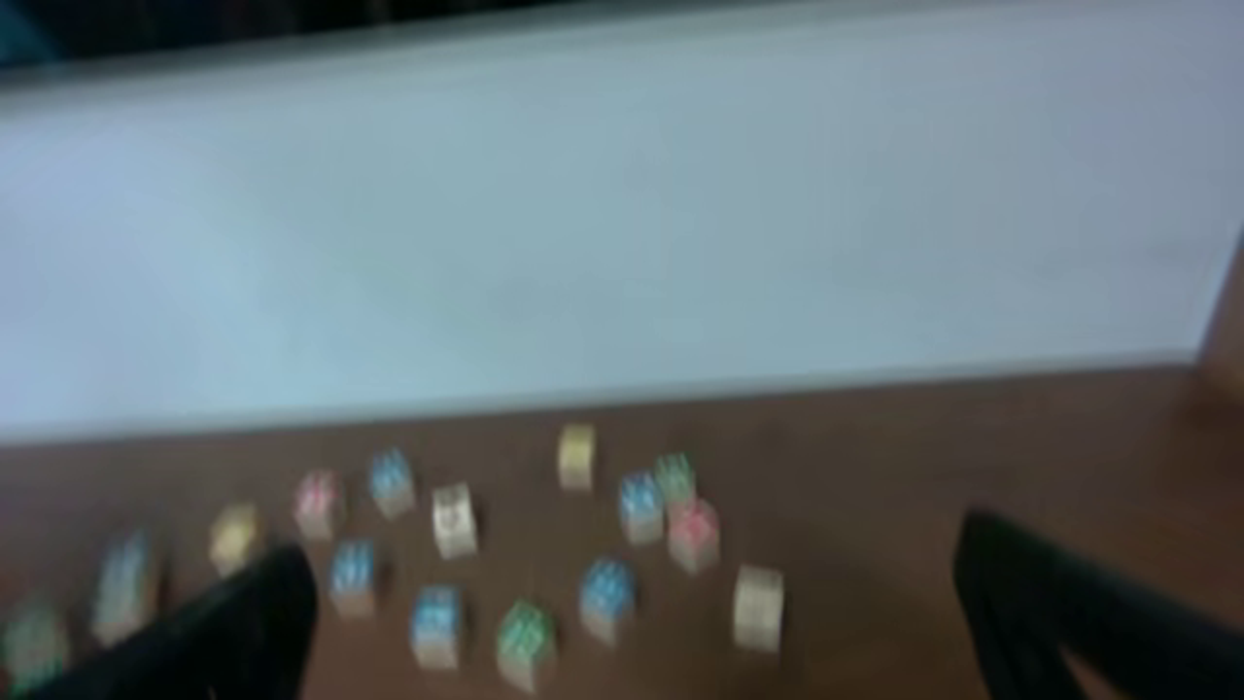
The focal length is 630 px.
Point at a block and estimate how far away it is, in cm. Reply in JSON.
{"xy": [525, 638], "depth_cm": 42.4}
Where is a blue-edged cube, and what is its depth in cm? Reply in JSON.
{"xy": [607, 595], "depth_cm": 44.6}
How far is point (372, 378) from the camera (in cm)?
70.8
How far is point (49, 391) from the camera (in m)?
0.736
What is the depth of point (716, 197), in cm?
59.0
